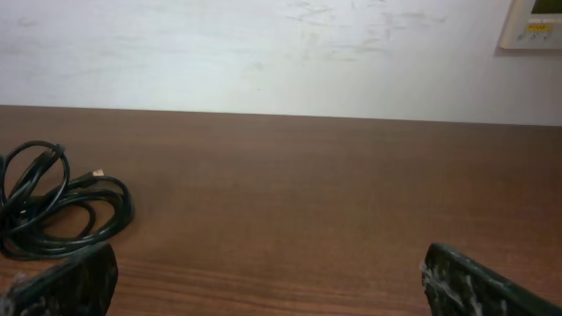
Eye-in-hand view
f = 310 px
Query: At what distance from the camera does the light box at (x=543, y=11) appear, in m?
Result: 0.498 meters
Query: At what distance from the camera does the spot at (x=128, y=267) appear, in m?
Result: 0.299 meters
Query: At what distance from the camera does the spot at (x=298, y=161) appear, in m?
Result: 0.476 meters
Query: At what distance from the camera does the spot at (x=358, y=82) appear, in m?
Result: 0.586 meters
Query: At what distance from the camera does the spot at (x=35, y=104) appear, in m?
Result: 0.660 meters
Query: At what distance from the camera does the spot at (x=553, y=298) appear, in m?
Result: 0.284 meters
